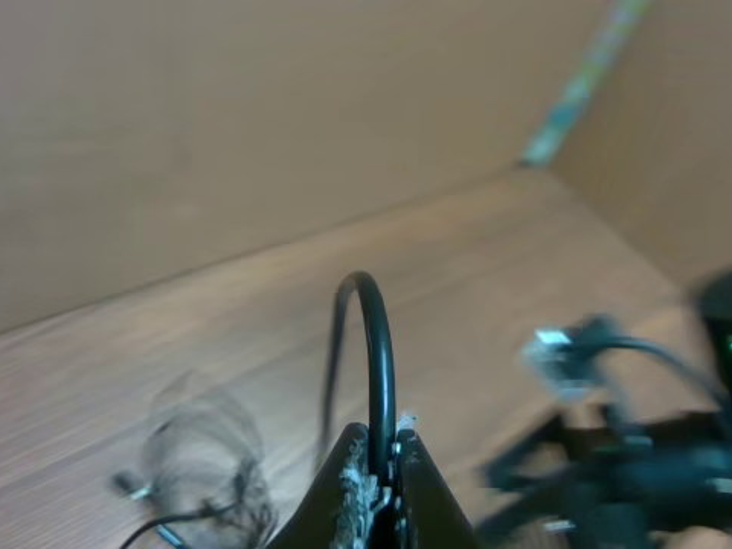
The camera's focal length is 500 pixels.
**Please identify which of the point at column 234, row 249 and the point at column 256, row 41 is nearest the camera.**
The point at column 256, row 41

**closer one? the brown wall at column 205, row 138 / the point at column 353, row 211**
The brown wall at column 205, row 138

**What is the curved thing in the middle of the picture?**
It is a black cable bent into an arch.

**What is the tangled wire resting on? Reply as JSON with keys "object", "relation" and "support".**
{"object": "tangled wire", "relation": "on", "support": "wooden surface"}

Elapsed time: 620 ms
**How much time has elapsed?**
The elapsed time is 620 ms.

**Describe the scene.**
A dark gripper at the bottom of the view has a black cable arching up from between its jaws. Behind it is a light brown wooden surface with plain tan panels around it and a tangle of thin wire at the lower left. Blurry dark equipment with a cable is visible on the right.

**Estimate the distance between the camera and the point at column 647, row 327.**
31.2 in

